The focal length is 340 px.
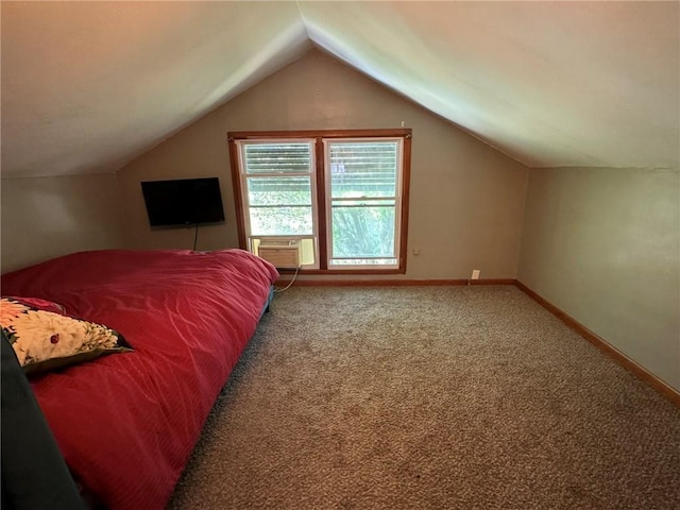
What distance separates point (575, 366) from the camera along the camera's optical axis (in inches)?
90.7

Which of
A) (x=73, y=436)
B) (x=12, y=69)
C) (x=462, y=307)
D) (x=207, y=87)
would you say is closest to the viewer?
(x=73, y=436)

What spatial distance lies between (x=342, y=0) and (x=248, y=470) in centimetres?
225

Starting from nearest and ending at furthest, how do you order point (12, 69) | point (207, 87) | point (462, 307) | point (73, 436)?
point (73, 436) < point (12, 69) < point (207, 87) < point (462, 307)

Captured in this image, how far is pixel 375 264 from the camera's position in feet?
12.8

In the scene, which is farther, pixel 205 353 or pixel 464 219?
pixel 464 219

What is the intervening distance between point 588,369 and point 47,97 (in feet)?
11.6

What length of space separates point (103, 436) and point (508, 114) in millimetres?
2608

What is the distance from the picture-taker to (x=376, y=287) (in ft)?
12.5

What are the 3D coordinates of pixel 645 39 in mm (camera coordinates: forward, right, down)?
(1000, 887, -625)

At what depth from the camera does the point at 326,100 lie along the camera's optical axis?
135 inches

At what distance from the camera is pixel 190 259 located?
269cm

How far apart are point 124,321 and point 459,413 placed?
1.78 metres

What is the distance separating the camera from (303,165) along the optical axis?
3.66 m

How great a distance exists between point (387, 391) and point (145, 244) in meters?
3.23

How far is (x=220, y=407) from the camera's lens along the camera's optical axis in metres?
1.96

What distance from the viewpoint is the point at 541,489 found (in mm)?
1441

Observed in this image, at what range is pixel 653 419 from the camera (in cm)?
182

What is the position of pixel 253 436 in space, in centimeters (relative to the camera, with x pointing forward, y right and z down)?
(175, -44, 92)

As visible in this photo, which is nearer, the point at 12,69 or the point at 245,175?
the point at 12,69

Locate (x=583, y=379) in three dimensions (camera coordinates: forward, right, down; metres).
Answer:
(2.16, 1.53, 0.78)

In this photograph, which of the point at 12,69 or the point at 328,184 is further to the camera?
the point at 328,184

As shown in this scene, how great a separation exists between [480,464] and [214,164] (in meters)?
3.43
